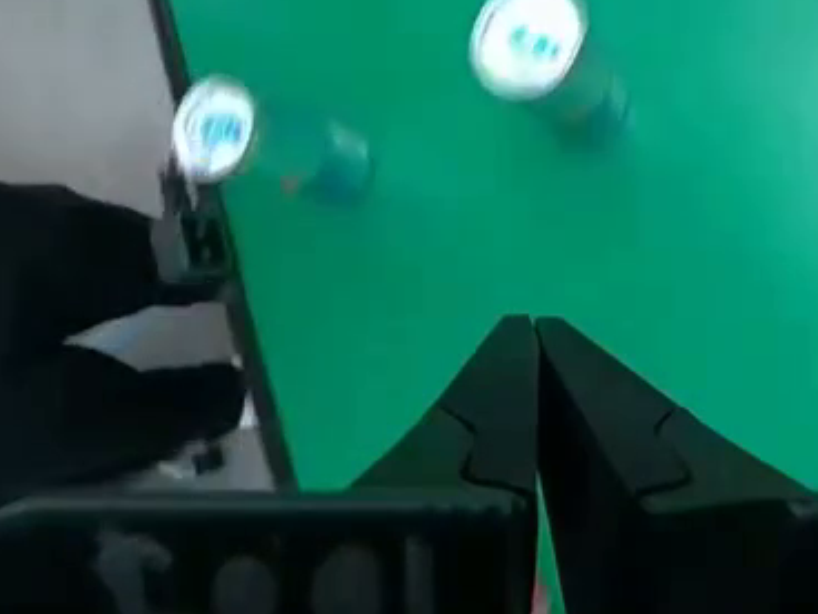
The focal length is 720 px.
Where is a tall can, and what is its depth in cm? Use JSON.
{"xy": [539, 67], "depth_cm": 32.0}
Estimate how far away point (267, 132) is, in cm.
38.8
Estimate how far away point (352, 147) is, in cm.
47.3
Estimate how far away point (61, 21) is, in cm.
176.4
